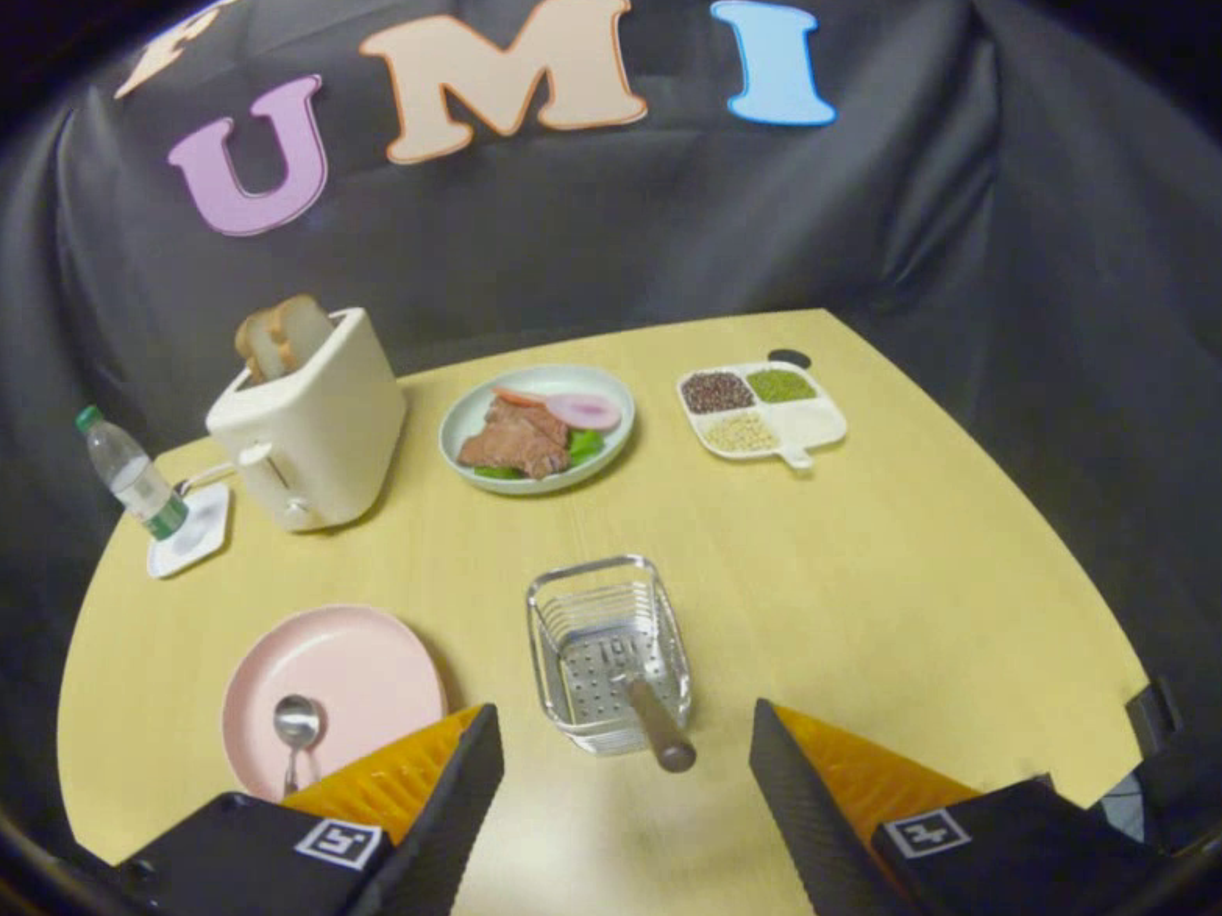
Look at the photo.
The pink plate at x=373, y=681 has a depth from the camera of 33.4 centimetres.
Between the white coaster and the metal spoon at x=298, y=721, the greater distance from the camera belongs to the white coaster.
